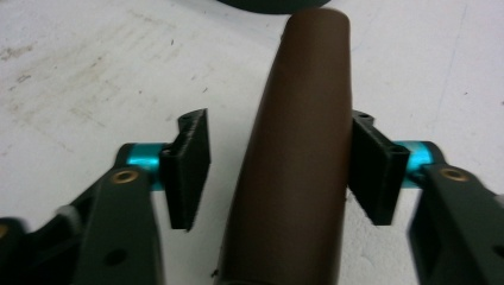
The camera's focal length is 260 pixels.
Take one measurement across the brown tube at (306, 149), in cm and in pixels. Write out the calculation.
True span ≈ 3.4 cm
Opposite edges: (248, 144), (349, 154)
Span in the image = √((349 - 248)² + (154 - 144)²) = 101 px
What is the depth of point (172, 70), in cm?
18.8
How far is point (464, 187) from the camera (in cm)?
6.6
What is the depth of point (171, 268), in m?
0.12
